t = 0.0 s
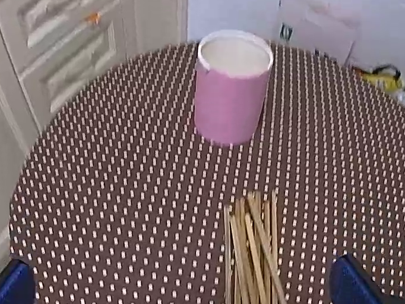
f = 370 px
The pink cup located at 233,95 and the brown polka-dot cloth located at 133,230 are 17.0 centimeters apart.
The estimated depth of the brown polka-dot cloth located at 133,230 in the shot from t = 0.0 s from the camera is 36.4 centimeters.
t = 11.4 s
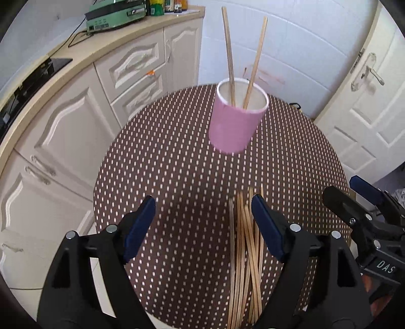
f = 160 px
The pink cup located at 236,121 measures 7.2 centimeters across.
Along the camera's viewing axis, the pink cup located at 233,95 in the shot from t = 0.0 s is 36.8 centimeters out.
